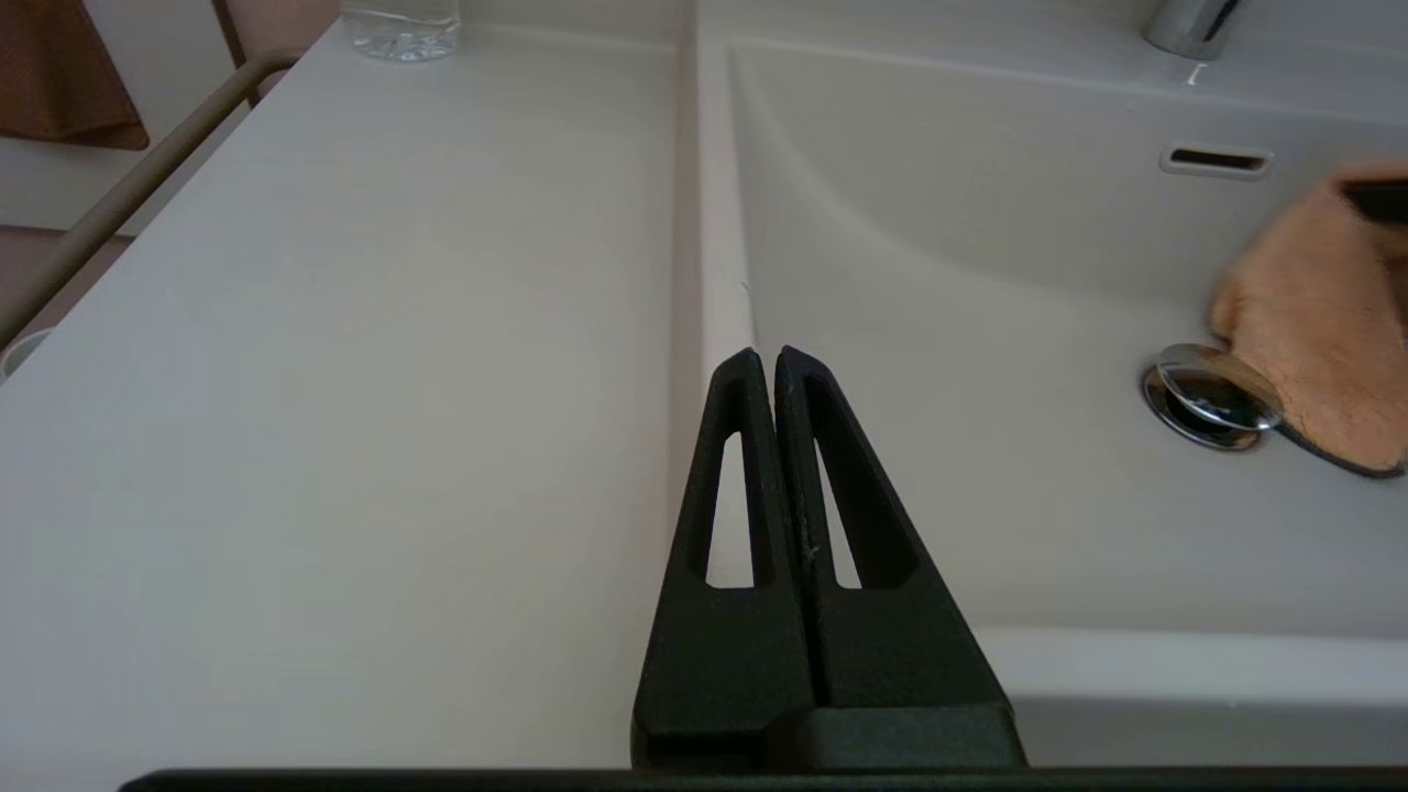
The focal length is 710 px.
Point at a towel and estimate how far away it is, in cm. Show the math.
Location: (1315, 331)
Edge pixels: (1308, 191), (1308, 447)
Span in the image = 447 − 191 = 256 px
True span ≈ 14.9 cm
Depth = focal length × true span ÷ span in the image = 710 × 14.9 ÷ 256 = 41.3 cm
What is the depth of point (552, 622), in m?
0.207
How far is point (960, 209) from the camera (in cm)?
41.7
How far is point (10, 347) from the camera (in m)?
0.282
